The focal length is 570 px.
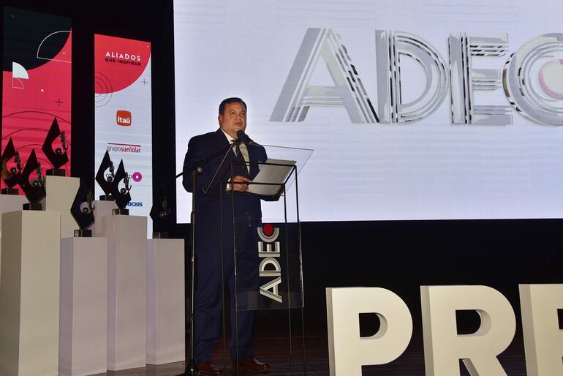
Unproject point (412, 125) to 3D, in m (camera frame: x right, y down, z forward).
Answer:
(1.10, -0.53, 4.80)

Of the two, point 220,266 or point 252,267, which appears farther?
point 220,266

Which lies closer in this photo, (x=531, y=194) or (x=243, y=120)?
(x=243, y=120)

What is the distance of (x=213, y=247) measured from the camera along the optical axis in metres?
3.39

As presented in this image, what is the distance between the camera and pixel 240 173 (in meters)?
2.84

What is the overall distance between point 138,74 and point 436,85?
8.27 ft

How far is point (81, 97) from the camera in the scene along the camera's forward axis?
4.58m

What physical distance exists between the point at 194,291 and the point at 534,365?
65.9 inches

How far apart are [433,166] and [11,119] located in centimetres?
338

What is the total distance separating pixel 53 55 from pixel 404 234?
3.27m

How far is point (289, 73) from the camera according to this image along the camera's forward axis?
4711 millimetres

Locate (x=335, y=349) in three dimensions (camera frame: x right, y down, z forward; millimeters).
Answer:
(211, 632, 2229)

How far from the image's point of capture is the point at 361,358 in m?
2.26

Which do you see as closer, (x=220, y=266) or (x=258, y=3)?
(x=220, y=266)

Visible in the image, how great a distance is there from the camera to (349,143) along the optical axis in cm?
471

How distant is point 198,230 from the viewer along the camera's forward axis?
346 cm

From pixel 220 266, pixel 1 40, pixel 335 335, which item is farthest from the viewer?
pixel 1 40

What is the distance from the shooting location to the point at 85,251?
11.6 ft

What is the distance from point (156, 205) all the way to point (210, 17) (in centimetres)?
167

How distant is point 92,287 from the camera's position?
354 centimetres

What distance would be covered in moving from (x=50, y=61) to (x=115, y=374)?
2.53 meters

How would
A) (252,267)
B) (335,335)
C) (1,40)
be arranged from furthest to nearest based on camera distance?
(1,40)
(252,267)
(335,335)

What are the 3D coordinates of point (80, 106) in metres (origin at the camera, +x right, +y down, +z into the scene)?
(-1.62, -0.66, 4.57)
